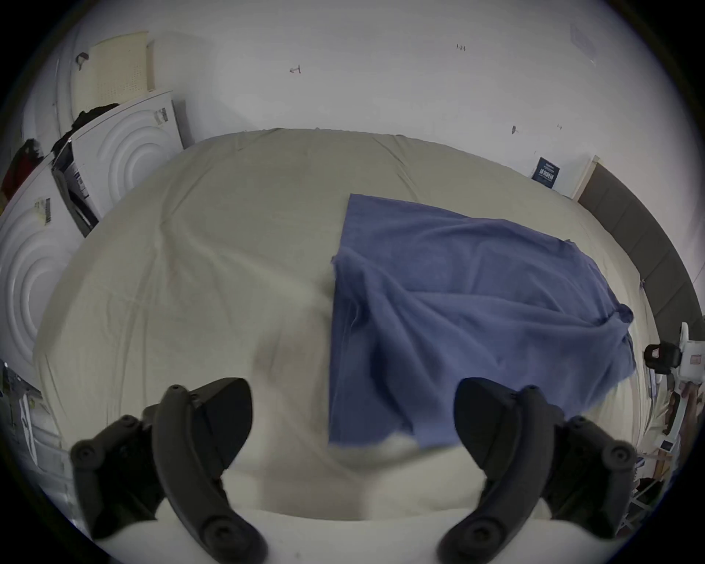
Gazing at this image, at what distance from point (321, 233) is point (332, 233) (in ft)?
0.04

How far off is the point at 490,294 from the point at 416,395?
0.15 metres

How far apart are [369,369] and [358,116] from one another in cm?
91.6

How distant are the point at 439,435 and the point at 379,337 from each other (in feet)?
0.32

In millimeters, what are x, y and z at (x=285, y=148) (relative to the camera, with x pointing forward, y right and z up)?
(457, -176, 351)

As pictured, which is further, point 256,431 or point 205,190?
point 205,190

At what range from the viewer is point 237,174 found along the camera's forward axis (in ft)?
1.16

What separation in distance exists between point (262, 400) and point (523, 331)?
263 mm

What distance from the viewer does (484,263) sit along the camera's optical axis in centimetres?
23.4

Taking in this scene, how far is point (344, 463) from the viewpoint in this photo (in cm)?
11.4

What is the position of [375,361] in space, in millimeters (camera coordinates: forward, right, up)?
(162, 18, -64)

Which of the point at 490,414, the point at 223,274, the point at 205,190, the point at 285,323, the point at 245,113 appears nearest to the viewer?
the point at 490,414

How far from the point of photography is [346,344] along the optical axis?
169mm

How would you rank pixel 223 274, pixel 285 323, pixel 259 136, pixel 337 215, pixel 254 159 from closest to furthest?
pixel 285 323, pixel 223 274, pixel 337 215, pixel 254 159, pixel 259 136

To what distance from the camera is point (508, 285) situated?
21.5 centimetres

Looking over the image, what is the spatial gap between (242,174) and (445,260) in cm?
40.6

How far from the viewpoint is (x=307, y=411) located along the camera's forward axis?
0.14m

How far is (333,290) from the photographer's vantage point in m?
0.20

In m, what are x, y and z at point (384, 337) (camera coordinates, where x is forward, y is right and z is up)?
(0.168, 0.026, -0.045)

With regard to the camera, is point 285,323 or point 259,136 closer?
point 285,323

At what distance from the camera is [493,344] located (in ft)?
0.56

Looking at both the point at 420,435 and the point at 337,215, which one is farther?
the point at 337,215

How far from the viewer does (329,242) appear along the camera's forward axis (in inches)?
9.46
